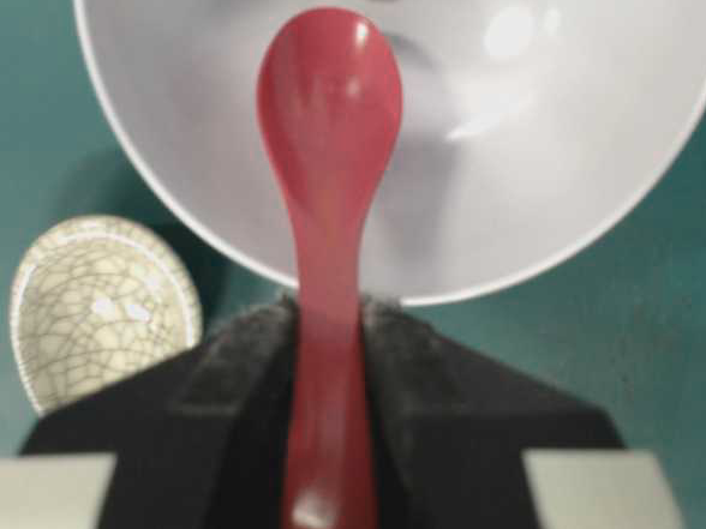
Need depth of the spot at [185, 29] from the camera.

Roughly 20.7 centimetres.

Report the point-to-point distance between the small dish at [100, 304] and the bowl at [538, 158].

I'd say 15.5 centimetres.

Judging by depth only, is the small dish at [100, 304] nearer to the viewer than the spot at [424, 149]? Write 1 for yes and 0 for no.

0

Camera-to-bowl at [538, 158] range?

Approximately 21.3 centimetres.

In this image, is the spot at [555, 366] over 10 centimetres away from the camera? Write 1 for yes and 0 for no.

1

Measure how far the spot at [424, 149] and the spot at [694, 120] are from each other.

That's roughly 7.5 centimetres.

